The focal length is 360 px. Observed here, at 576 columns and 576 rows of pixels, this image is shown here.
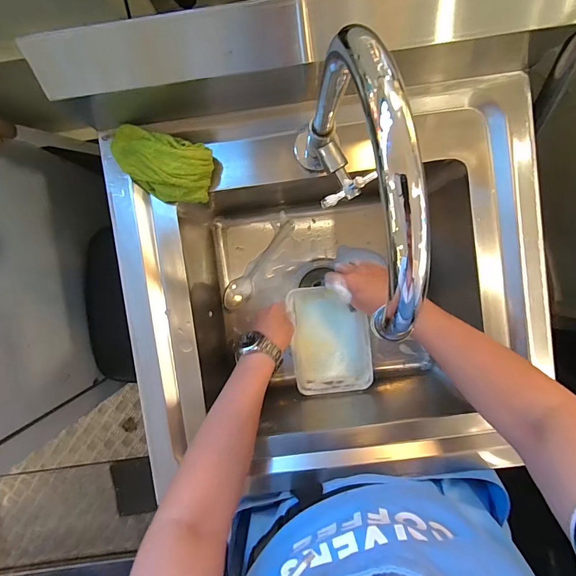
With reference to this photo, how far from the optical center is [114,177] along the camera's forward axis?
420 mm

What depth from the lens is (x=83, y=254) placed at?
0.816 meters

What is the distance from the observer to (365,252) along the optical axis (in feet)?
2.028

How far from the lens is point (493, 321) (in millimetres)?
428

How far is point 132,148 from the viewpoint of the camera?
0.397 m

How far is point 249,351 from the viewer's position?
1.444 feet

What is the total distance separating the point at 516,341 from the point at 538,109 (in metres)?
0.280

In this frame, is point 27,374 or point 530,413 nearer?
point 530,413

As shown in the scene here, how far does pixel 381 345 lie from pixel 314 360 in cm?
12.4

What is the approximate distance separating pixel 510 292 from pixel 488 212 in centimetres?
9.8

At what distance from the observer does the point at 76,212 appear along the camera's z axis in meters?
0.788

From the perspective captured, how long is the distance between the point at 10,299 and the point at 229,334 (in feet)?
1.219

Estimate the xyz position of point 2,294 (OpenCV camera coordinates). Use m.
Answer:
(-0.471, 0.010, 0.585)

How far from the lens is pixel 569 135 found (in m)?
0.617

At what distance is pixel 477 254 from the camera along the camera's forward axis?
1.402 feet

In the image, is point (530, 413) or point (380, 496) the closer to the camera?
point (530, 413)

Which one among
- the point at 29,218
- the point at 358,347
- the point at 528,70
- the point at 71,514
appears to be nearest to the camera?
the point at 528,70

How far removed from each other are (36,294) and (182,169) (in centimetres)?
46.3

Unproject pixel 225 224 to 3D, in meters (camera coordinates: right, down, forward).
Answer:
(-0.108, -0.110, 0.616)

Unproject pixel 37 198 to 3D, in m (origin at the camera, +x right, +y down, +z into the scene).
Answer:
(-0.482, -0.173, 0.683)

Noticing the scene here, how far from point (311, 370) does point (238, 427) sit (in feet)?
0.798

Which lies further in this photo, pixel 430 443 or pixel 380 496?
pixel 430 443

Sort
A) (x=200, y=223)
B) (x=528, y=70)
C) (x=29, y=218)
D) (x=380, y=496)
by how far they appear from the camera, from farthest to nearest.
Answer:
(x=29, y=218) > (x=200, y=223) > (x=528, y=70) > (x=380, y=496)
